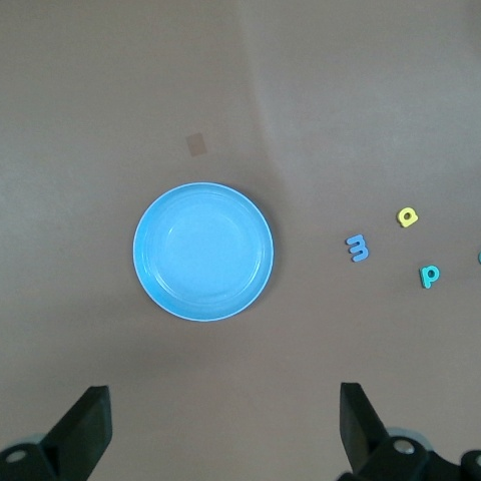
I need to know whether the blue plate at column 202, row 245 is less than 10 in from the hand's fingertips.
No.
